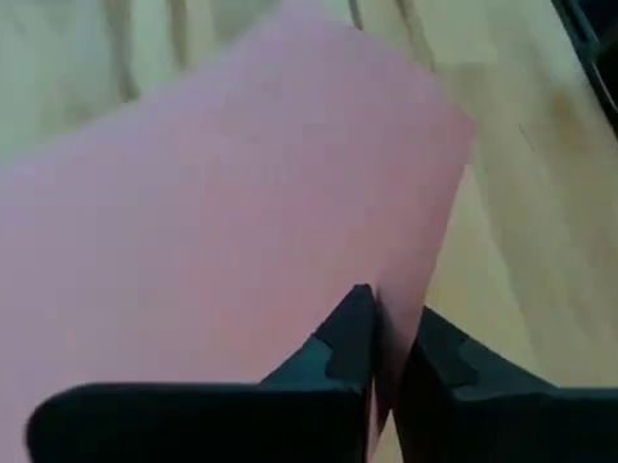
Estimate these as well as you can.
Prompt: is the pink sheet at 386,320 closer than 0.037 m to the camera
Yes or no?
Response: no

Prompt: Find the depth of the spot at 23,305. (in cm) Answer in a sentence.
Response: The camera sees the spot at 23,305 at a depth of 19.7 cm.

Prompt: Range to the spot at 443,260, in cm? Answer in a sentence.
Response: The range from the camera to the spot at 443,260 is 21.9 cm.

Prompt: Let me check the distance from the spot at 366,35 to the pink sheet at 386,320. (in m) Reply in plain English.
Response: Straight-line distance, the spot at 366,35 to the pink sheet at 386,320: 0.237 m.

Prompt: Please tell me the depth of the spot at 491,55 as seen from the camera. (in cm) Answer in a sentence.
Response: The distance from the camera to the spot at 491,55 is 27.1 cm.

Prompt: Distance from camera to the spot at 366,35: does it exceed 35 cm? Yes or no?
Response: no

